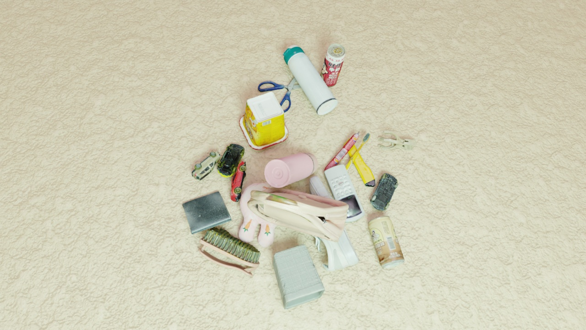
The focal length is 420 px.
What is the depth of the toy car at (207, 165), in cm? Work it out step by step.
Opposite edges: (192, 176), (219, 154)
Physical size across the line of sight ~ 8.9 cm
Size in the image = sqrt((219 - 192)**2 + (176 - 154)**2) = 35 px
Depth = focal length * physical size / size in the image = 420 * 8.9 / 35 = 106.8 cm
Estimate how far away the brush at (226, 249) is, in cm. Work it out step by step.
Opposite edges: (203, 236), (257, 267)
Physical size across the line of sight ~ 14.5 cm
Size in the image = sqrt((257 - 203)**2 + (267 - 236)**2) = 62 px
Depth = focal length * physical size / size in the image = 420 * 14.5 / 62 = 98.2 cm
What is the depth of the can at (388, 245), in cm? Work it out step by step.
Opposite edges: (377, 217), (393, 266)
Physical size across the line of sight ~ 12.5 cm
Size in the image = sqrt((393 - 377)**2 + (266 - 217)**2) = 52 px
Depth = focal length * physical size / size in the image = 420 * 12.5 / 52 = 101.0 cm
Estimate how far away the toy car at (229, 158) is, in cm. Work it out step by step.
Opposite edges: (238, 144), (222, 176)
Physical size across the line of sight ~ 9.3 cm
Size in the image = sqrt((238 - 222)**2 + (176 - 144)**2) = 36 px
Depth = focal length * physical size / size in the image = 420 * 9.3 / 36 = 108.5 cm
